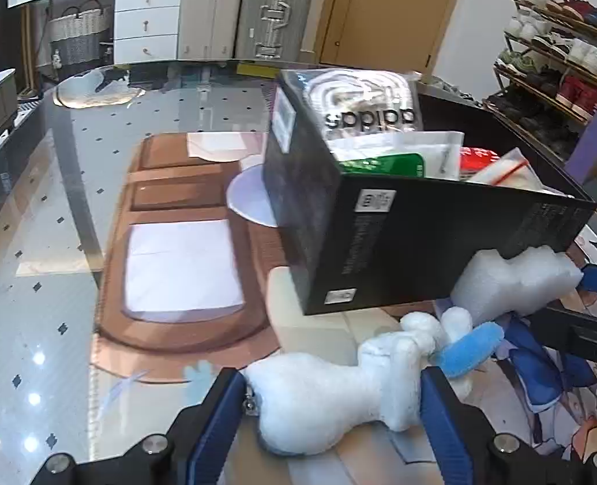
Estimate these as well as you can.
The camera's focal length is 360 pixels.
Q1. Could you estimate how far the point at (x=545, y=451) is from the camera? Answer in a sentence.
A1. Along the camera's viewing axis, the point at (x=545, y=451) is 0.115 metres out.

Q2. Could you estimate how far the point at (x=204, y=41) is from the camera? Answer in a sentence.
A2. Along the camera's viewing axis, the point at (x=204, y=41) is 1.580 metres out.

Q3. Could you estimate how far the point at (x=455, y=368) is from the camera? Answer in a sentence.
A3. Along the camera's viewing axis, the point at (x=455, y=368) is 0.120 metres out.

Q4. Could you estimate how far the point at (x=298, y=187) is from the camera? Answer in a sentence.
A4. Along the camera's viewing axis, the point at (x=298, y=187) is 0.156 metres out.

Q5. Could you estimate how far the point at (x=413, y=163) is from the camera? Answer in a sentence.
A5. Along the camera's viewing axis, the point at (x=413, y=163) is 0.139 metres out.

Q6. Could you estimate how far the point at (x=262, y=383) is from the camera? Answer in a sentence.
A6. Along the camera's viewing axis, the point at (x=262, y=383) is 0.109 metres out.

